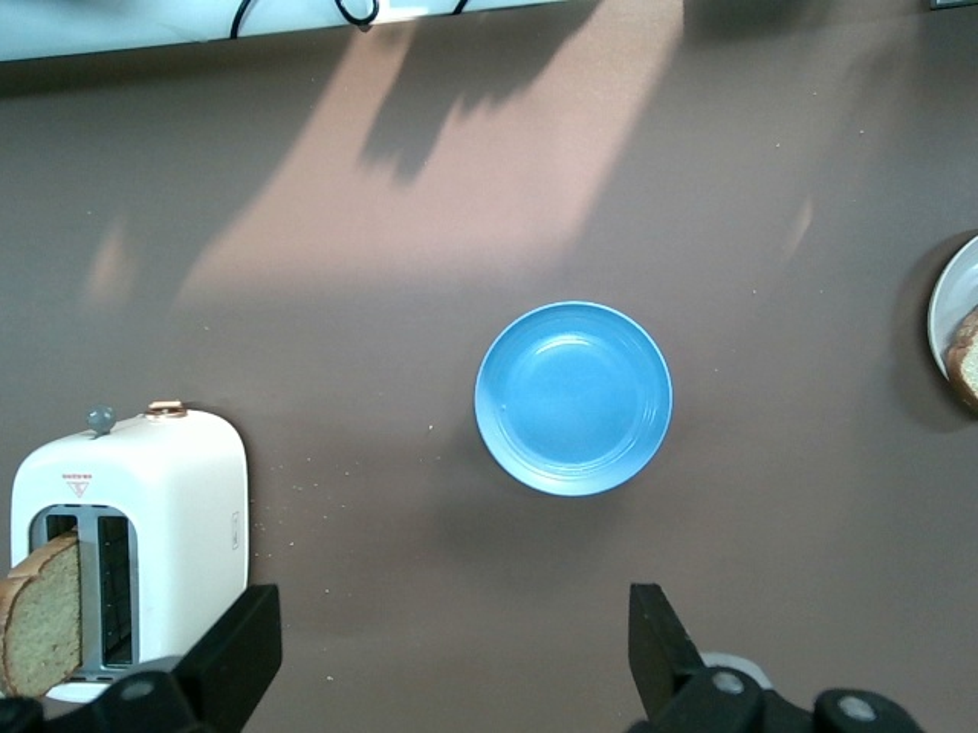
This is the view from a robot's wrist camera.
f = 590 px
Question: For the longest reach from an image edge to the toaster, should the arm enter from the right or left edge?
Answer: right

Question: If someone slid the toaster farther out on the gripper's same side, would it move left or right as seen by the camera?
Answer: left

